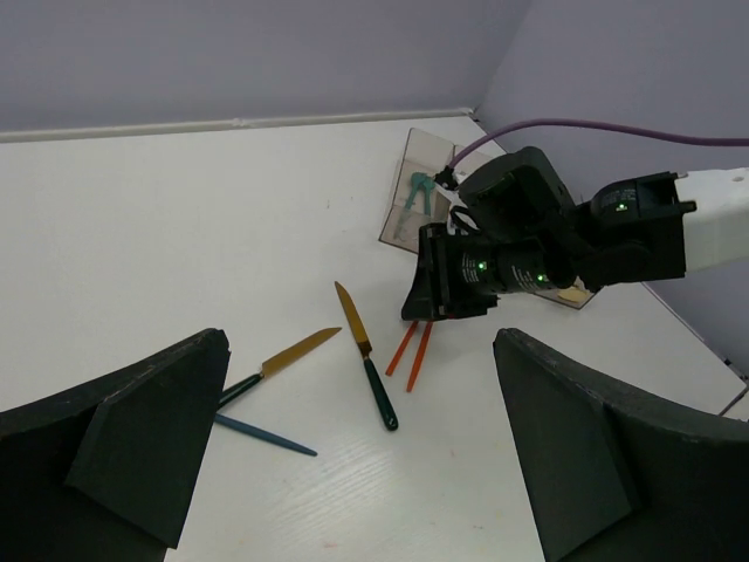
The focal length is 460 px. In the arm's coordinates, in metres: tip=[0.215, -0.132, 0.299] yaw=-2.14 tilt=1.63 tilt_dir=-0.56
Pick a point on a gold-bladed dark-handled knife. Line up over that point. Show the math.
Gold-bladed dark-handled knife: pixel (357, 328)
Where the gripper would land: (263, 550)
Error right in the picture: about 0.068 m
Error up in the picture: about 0.229 m
Picture right, in the arm's axes = (cos(yaw), sin(yaw)) = (cos(-2.14), sin(-2.14)) = (-0.539, -0.842)
Picture up, in the arm's axes = (-sin(yaw), cos(yaw)) = (0.842, -0.539)
Move = error right * picture right + error up * picture up = 0.068 * (-0.539, -0.842) + 0.229 * (0.842, -0.539) = (0.156, -0.181) m
New position = tip + move = (0.215, -0.132) + (0.156, -0.181) = (0.371, -0.313) m
Distance to move = sqrt(0.156^2 + (-0.181)^2) = 0.239 m
Lined up to begin with (within 0.02 m)? 0.239 >= 0.02, so no
